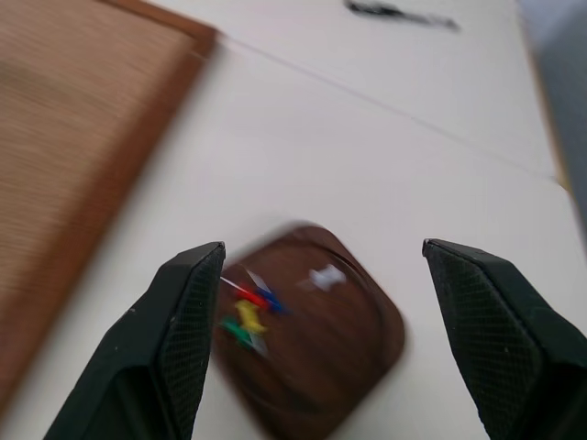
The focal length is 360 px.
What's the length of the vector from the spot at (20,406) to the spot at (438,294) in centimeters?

The spot at (20,406) and the spot at (438,294) are 15 centimetres apart.

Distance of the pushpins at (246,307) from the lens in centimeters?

The range from the camera to the pushpins at (246,307) is 16 centimetres.

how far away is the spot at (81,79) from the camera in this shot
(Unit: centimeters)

In camera coordinates, the spot at (81,79) has a depth of 21 centimetres.

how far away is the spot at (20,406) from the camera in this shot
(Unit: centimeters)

Looking through the camera, the spot at (20,406) is about 13 centimetres away.

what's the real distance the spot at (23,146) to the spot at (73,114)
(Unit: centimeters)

The distance of the spot at (23,146) from the spot at (73,114) is about 3 centimetres.

